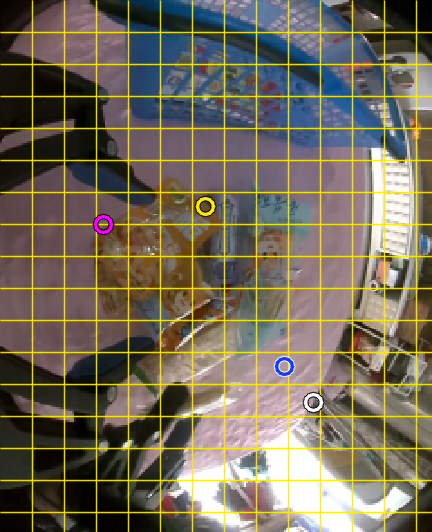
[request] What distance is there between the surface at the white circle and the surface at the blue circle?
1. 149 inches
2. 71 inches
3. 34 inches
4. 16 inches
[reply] 2
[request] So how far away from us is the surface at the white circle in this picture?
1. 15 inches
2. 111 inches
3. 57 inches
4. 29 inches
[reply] 3
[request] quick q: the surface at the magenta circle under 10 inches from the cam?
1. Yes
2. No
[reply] 1
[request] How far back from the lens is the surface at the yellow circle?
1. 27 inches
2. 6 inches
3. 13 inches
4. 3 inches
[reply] 2
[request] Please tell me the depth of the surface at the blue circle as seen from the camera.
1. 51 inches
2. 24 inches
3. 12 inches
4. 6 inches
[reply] 3
